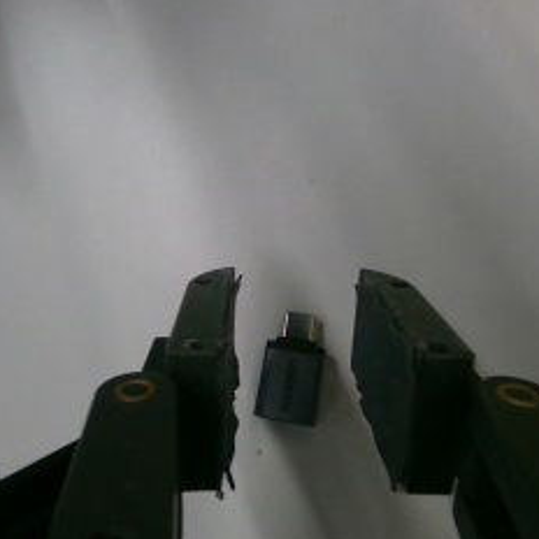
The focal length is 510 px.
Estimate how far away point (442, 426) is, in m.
0.070
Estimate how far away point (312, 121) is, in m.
0.151
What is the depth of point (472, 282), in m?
0.130
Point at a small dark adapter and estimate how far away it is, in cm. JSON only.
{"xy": [296, 354], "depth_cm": 12.0}
